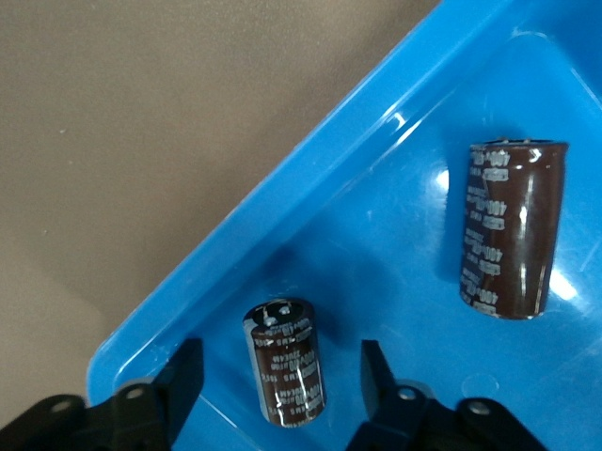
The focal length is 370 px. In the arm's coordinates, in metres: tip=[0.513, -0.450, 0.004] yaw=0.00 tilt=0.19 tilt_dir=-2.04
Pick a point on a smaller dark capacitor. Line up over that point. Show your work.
Smaller dark capacitor: pixel (284, 373)
Where the gripper would land: (281, 367)
Gap right in the picture ≈ 0.004 m
Gap up in the picture ≈ 0.009 m
Picture right, in the arm's axes = (cos(yaw), sin(yaw)) = (cos(0.00), sin(0.00)) = (1.000, 0.000)
Picture up, in the arm's axes = (-sin(yaw), cos(yaw)) = (0.000, 1.000)
Move = gap right × picture right + gap up × picture up = 0.004 × (1.000, 0.000) + 0.009 × (0.000, 1.000) = (0.004, 0.009) m
Target = tip + move = (0.513, -0.450) + (0.004, 0.009) = (0.517, -0.441) m
Distance to move = √(0.004² + 0.009²) = 0.010 m
Already lined up (within 0.02 m)? 0.010 < 0.02, so yes
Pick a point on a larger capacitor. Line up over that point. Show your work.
Larger capacitor: pixel (512, 230)
Where the gripper would land: (281, 367)
Gap right in the picture ≈ 0.083 m
Gap up in the picture ≈ 0.069 m
Picture right, in the arm's axes = (cos(yaw), sin(yaw)) = (cos(0.00), sin(0.00)) = (1.000, 0.000)
Picture up, in the arm's axes = (-sin(yaw), cos(yaw)) = (0.000, 1.000)
Move = gap right × picture right + gap up × picture up = 0.083 × (1.000, 0.000) + 0.069 × (0.000, 1.000) = (0.083, 0.069) m
Target = tip + move = (0.513, -0.450) + (0.083, 0.069) = (0.596, -0.381) m
Distance to move = √(0.083² + 0.069²) = 0.108 m
Already lined up (within 0.02 m)? 0.108 ≥ 0.02, so no
